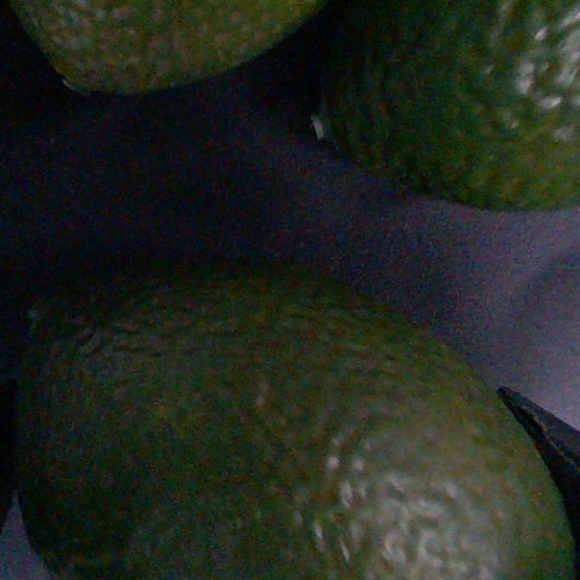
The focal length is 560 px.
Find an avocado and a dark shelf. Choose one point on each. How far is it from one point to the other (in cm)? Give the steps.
Avocado: at (280, 442), depth ≈ 6.2 cm
Dark shelf: at (182, 202), depth ≈ 11.3 cm
Offset in the image plane ≈ 3.6 cm
Depth offset = 11.3 − 6.2 = 5.1 cm
Distance = √(offset in the image plane² + depth offset²) = √(3.6² + 5.1²) = 6.2 cm
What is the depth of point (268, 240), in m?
0.112
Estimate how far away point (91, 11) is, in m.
0.070
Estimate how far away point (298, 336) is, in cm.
6.9
